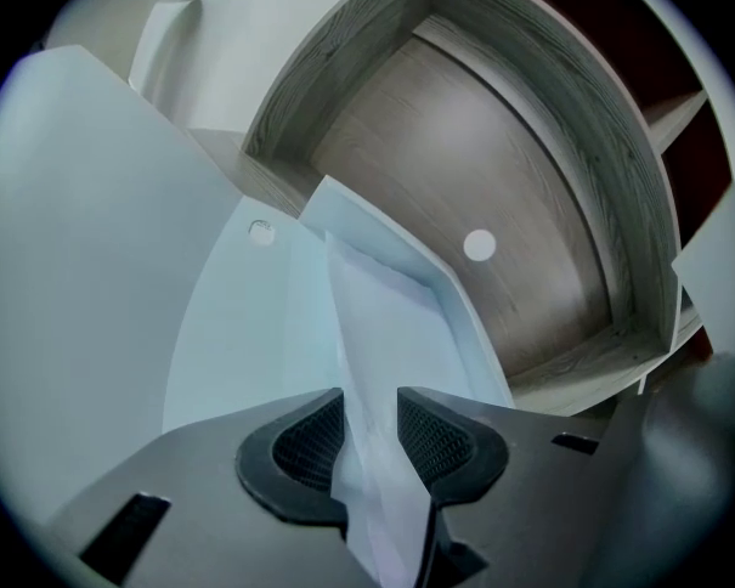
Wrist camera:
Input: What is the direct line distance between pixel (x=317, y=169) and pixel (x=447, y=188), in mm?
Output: 214 millimetres
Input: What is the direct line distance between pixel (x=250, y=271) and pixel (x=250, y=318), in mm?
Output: 34 millimetres
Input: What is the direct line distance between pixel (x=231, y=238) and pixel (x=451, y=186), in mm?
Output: 272 millimetres
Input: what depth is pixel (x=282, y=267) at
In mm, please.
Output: 127 millimetres
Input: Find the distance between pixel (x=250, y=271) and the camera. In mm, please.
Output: 107 millimetres
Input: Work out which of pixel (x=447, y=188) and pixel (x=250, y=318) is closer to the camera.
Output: Pixel (x=250, y=318)
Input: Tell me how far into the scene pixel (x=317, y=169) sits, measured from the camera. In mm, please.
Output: 277 millimetres
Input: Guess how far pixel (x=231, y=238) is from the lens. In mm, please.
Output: 108 millimetres
